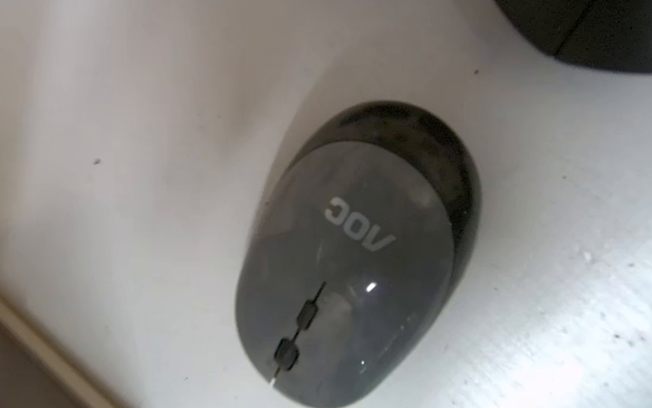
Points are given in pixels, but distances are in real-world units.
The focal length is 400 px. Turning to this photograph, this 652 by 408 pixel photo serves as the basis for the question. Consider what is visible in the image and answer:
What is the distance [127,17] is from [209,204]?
0.267 ft

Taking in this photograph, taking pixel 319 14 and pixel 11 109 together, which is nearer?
pixel 319 14

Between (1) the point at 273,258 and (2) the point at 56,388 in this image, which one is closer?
(1) the point at 273,258

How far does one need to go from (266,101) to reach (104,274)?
124mm

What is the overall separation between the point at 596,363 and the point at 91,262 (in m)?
0.212

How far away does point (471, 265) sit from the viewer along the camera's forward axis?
136 millimetres

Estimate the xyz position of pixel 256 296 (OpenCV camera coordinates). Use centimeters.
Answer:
(-2.4, 2.9, 13.3)

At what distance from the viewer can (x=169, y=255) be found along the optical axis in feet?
0.582

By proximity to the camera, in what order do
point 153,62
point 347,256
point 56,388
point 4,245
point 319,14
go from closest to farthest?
point 347,256
point 319,14
point 153,62
point 56,388
point 4,245

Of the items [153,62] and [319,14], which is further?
[153,62]

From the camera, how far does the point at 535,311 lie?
132 millimetres

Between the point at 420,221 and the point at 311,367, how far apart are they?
2.27 inches

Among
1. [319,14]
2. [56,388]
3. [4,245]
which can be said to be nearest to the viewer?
[319,14]

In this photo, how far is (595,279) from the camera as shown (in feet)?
0.411

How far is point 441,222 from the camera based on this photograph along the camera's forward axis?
0.364 ft

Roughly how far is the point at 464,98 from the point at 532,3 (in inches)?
1.12

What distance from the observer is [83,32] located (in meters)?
0.171

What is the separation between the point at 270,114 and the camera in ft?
0.484

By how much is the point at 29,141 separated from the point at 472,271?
0.719 ft

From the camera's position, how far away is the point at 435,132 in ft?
0.386

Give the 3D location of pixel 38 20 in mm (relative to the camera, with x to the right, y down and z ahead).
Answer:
(-139, -83, 179)

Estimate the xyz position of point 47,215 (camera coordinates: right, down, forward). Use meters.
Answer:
(-0.152, 0.006, 0.202)

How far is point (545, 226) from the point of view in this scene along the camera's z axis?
0.127 metres
